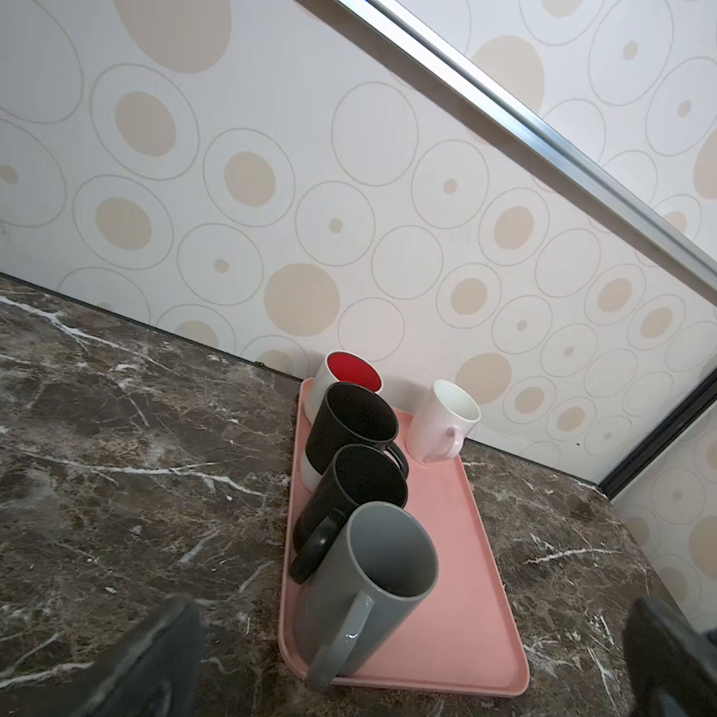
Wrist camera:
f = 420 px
Would the camera flash's light be stronger by the time it reached the black mug at column 363, row 478 than at the grey mug at column 355, row 596?
=> No.
If the image is revealed gradually from the bottom up, which of the black mug at column 363, row 478 or the grey mug at column 355, row 596 appears last?
=> The black mug.
Suppose the black mug at column 363, row 478 were placed in the grey mug at column 355, row 596's spot. Would it appear larger in the camera image than it does now?
=> Yes.
